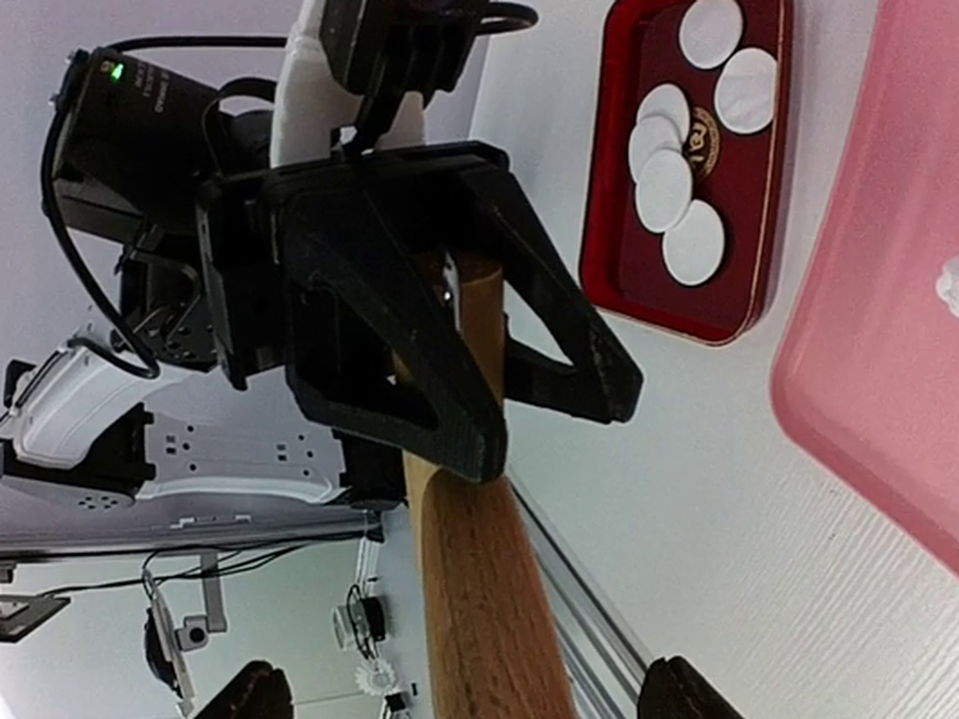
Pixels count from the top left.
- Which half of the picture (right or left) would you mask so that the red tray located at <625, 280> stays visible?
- left
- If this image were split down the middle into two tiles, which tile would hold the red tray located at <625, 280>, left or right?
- right
